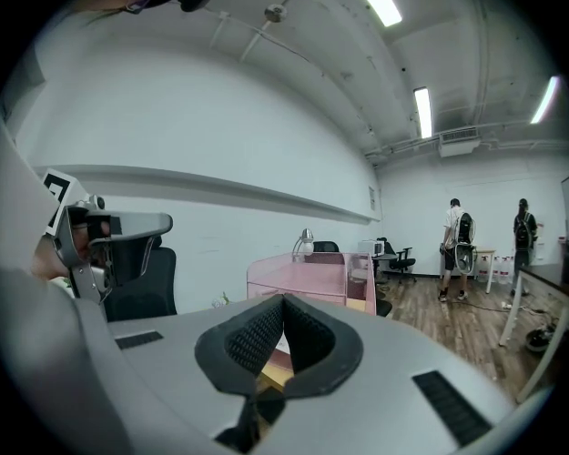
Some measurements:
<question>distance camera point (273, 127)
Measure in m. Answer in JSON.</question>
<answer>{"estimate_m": 1.24}</answer>
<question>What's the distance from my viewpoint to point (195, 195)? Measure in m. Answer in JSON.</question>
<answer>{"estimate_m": 0.92}</answer>
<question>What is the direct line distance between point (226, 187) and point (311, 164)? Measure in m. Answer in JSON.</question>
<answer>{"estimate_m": 1.06}</answer>
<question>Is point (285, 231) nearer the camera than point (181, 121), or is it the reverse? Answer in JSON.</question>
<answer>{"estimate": "point (181, 121)"}</answer>
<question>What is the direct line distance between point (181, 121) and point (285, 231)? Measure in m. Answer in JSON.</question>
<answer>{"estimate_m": 1.35}</answer>
